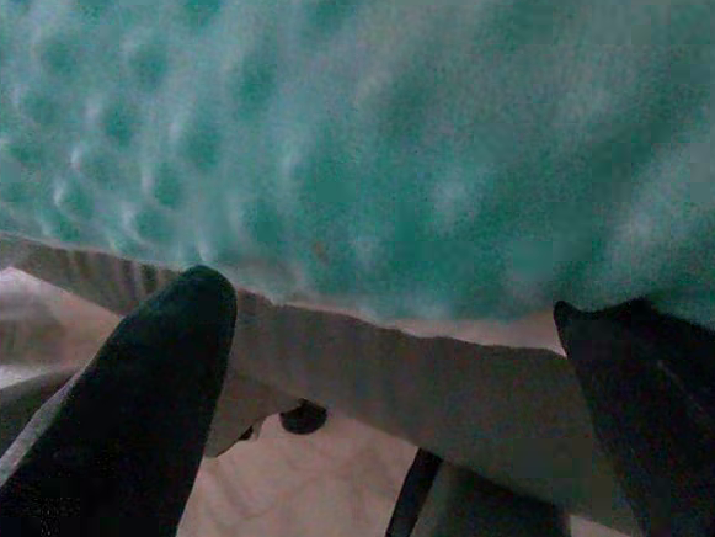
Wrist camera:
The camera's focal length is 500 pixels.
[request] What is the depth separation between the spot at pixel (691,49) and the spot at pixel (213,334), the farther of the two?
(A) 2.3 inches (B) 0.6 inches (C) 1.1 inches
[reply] C
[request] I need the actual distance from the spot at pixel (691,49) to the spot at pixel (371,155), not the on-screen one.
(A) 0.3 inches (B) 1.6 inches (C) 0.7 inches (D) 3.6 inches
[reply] B
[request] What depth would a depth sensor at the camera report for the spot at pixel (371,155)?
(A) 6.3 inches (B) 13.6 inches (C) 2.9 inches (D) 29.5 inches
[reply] C
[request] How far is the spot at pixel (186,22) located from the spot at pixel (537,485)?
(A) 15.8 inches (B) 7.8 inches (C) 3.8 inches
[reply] B
